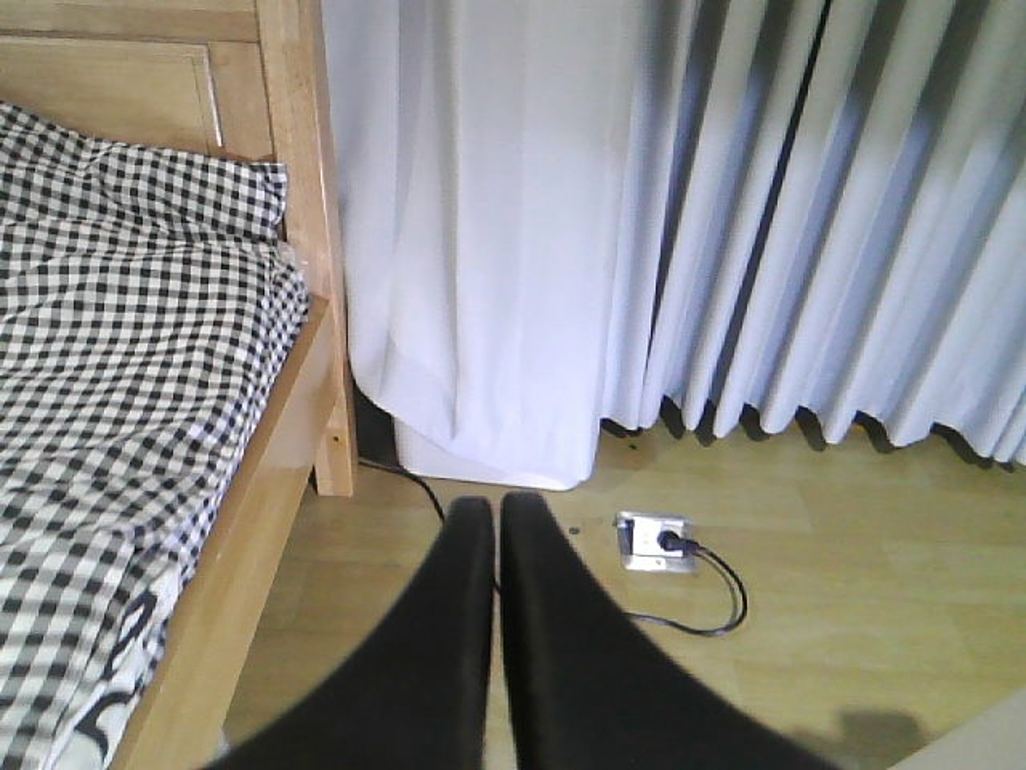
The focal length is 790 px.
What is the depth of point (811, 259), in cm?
134.0
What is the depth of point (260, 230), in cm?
104.2
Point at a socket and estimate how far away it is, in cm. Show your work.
Position in the image: (638, 530)
Edges: (654, 514), (654, 570)
Apparent size = 570 − 514 = 56 px
Real size ≈ 9.2 cm
Depth = focal length × real size ÷ apparent size = 790 × 9.2 ÷ 56 = 129.8 cm
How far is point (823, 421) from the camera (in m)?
1.529
